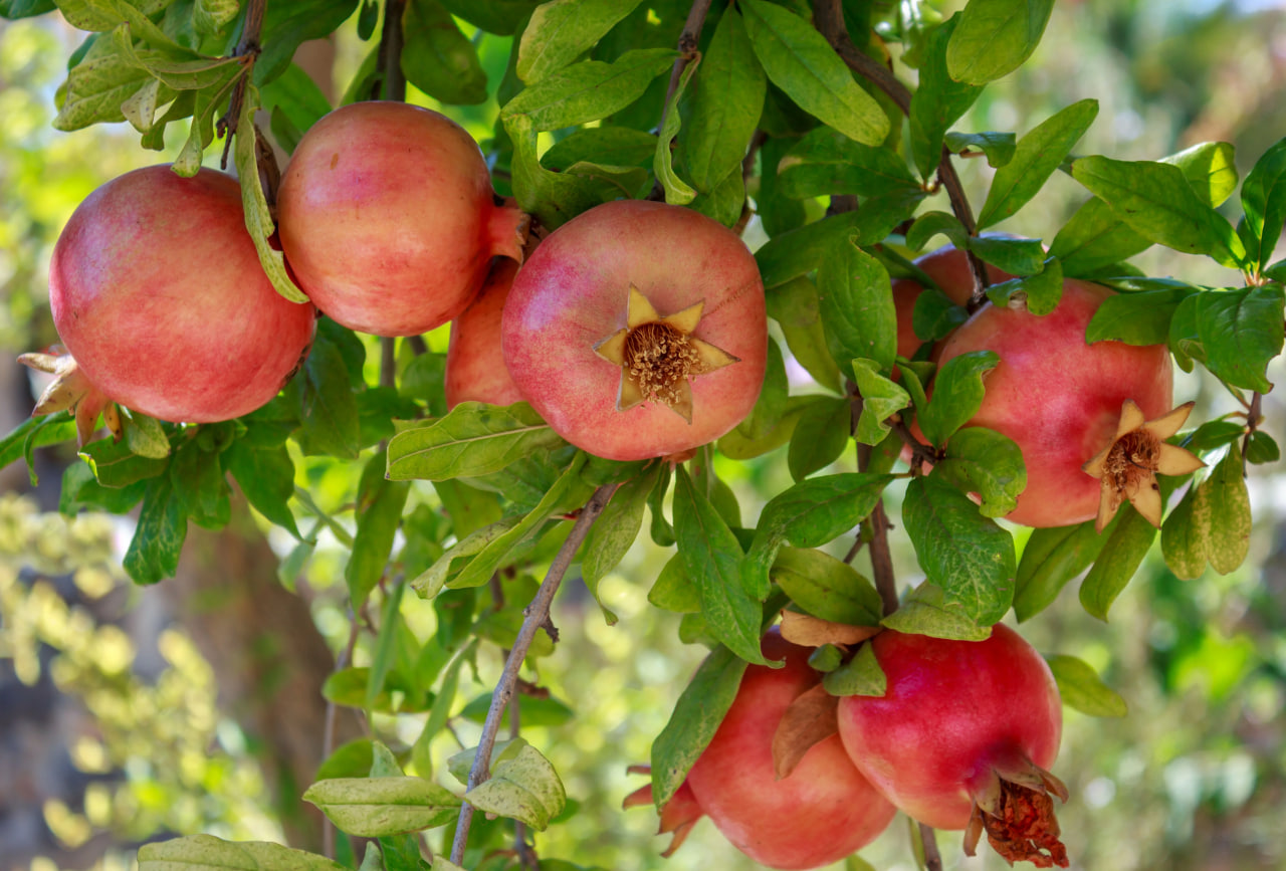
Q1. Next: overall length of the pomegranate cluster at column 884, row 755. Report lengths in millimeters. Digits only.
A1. 150

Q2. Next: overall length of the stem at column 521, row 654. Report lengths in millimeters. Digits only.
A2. 127

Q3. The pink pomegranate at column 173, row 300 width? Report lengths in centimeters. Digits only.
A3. 8.5

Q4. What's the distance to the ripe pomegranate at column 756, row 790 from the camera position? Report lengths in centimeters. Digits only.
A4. 53.5

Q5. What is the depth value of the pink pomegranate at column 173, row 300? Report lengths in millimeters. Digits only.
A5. 473

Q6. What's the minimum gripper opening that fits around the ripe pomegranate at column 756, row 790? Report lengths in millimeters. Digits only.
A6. 71

